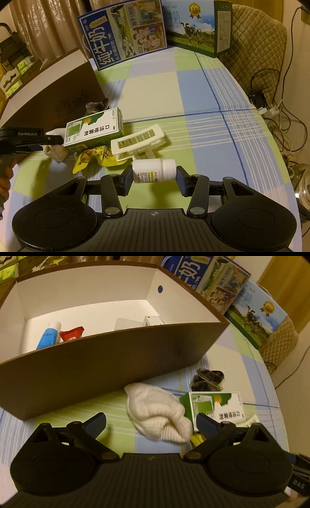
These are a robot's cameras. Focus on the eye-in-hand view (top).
**Please verify whether the lens is less than 63 cm from the cow near 191,31. Return JSON.**
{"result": true}

**For this photo, is the spot at pixel 153,45 or the ribbed white cap near 169,170 closer to the camera? Return JSON.**
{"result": "ribbed white cap near 169,170"}

**From this vantage point, how far off is the spot at pixel 75,21, in cm? No need to be exact. Return JSON.**
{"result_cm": 99}

